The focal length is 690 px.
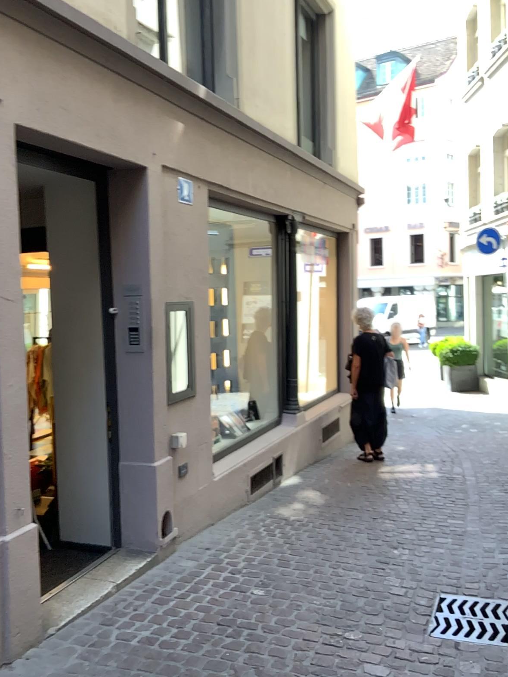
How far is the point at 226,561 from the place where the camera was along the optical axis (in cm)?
413

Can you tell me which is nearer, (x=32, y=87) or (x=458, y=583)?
(x=32, y=87)

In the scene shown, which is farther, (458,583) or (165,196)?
(165,196)

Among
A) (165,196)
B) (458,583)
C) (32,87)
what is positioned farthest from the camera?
(165,196)

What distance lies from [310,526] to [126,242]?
7.59 ft

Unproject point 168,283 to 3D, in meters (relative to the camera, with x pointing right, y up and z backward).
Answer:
(-0.54, 0.35, -4.37)

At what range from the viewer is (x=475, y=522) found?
493 centimetres

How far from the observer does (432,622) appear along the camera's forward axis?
3.37m

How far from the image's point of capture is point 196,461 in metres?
4.70

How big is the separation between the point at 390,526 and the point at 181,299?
7.04 ft

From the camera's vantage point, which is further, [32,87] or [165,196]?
[165,196]

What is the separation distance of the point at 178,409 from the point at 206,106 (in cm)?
208

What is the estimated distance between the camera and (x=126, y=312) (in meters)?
4.17

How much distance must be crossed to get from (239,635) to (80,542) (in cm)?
165

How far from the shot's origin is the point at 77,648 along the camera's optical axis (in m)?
3.05

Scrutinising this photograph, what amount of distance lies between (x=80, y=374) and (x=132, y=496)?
0.85 meters

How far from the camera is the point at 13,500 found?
9.73 feet

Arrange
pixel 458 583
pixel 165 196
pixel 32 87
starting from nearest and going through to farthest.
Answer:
pixel 32 87
pixel 458 583
pixel 165 196

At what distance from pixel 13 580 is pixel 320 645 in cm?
137

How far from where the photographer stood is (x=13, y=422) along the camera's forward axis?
9.76ft

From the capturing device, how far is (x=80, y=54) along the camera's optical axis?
11.2ft

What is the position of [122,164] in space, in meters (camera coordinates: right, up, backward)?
(-0.74, 0.98, -3.89)

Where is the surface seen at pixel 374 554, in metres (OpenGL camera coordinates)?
(0.75, -1.34, -4.31)
